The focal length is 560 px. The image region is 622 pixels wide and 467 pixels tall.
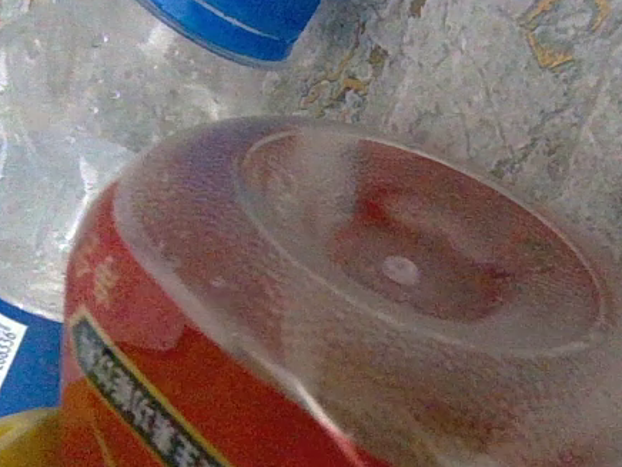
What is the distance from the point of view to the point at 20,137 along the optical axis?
9.3cm

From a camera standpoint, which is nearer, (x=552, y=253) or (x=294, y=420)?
(x=294, y=420)

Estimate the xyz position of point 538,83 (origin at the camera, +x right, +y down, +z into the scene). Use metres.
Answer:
(0.037, -0.024, 0.087)

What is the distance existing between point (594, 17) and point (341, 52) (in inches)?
1.81

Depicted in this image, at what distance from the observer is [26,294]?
0.094 metres

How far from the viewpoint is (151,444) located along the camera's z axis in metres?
0.055

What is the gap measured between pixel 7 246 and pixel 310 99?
0.202 ft

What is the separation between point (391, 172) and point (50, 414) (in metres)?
0.065

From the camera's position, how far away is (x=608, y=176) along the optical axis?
0.084m

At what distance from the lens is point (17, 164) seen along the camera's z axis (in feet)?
0.304

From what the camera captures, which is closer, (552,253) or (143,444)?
(143,444)

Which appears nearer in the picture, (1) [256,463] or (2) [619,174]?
(1) [256,463]

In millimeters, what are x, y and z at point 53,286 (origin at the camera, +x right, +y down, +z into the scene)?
(-41, 8, 92)

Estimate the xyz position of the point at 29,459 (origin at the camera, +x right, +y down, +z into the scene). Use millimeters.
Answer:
(-40, 32, 82)

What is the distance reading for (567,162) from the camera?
3.42 inches

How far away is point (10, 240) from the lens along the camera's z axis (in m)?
0.094

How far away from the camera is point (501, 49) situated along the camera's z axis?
0.293ft

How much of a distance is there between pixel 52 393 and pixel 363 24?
0.088 metres

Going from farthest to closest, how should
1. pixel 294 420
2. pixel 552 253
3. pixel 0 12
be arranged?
1. pixel 0 12
2. pixel 552 253
3. pixel 294 420

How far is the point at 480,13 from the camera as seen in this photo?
3.55 inches

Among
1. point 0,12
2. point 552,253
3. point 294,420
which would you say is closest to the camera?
point 294,420

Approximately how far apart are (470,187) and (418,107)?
0.81 inches
